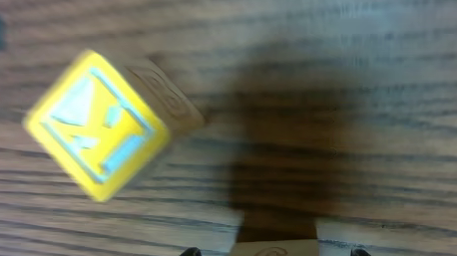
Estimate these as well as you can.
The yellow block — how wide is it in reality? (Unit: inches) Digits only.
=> 1.2
